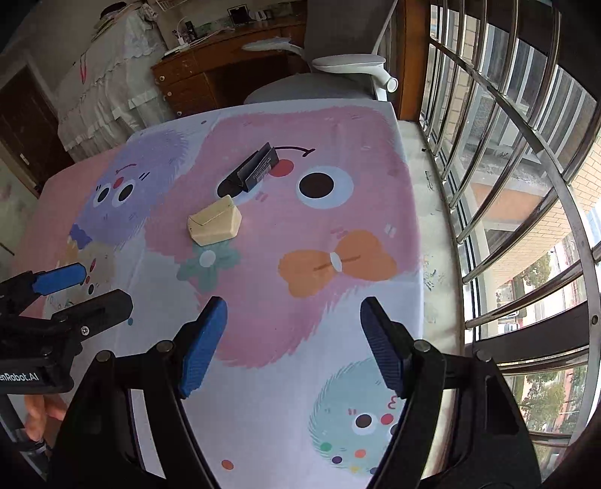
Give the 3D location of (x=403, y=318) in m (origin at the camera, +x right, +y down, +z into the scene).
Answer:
(0.116, 0.084, 0.211)

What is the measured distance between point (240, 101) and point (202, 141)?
1288 mm

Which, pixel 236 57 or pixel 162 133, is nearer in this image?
pixel 162 133

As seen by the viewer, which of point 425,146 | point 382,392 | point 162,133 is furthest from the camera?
point 425,146

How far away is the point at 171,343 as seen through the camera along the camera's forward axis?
2.85 inches

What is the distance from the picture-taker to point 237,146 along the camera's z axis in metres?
0.397

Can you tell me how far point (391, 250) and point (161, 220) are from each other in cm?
34.9

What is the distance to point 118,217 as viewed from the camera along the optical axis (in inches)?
14.95

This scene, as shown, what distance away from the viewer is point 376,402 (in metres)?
0.175

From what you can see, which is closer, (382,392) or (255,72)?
(382,392)

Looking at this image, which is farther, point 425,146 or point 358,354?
point 425,146

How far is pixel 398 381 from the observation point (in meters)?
0.066

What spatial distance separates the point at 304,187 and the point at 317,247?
0.309ft

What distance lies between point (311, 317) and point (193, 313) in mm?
143

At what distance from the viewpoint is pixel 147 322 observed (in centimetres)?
25.7

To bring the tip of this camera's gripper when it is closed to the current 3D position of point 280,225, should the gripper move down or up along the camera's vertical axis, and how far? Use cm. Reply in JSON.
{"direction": "up", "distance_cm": 5.3}

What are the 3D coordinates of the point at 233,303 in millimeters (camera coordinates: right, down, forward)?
(-69, 75, 254)

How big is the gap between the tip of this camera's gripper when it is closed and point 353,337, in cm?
12.4

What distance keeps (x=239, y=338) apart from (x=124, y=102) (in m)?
2.109

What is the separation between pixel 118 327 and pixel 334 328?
314 millimetres

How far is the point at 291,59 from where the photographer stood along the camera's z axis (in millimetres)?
1033

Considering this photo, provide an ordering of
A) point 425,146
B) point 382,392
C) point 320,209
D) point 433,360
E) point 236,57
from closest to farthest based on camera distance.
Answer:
1. point 433,360
2. point 382,392
3. point 320,209
4. point 425,146
5. point 236,57

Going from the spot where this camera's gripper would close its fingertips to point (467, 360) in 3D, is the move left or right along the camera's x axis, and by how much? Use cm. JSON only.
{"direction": "right", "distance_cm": 6.9}

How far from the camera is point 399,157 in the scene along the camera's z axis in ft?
1.049

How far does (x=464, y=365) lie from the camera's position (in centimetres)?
6.1

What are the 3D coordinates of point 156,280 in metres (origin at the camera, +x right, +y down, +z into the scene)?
(-0.197, 0.061, 0.287)

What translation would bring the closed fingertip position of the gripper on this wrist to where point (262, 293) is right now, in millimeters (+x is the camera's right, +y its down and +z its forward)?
(-36, 26, 125)
